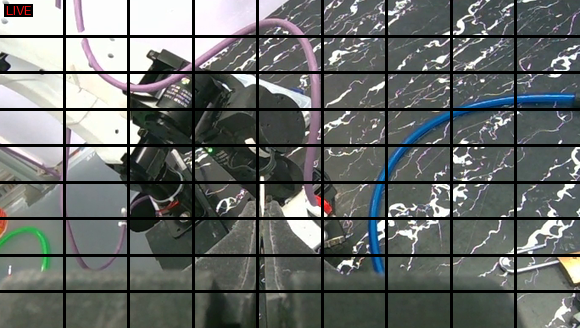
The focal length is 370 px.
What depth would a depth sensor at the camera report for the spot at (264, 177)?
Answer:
~40.7 cm.
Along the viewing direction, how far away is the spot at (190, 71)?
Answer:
~34.6 cm.
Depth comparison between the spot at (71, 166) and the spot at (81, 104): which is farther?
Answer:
The spot at (71, 166).
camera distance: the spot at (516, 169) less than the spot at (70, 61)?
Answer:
No.
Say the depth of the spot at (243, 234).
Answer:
~10.3 cm.
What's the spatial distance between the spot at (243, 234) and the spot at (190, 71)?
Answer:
~27.8 cm.
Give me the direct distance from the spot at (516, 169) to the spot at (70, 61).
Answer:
~52.6 cm.
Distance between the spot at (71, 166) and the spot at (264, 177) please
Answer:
~62.3 cm.
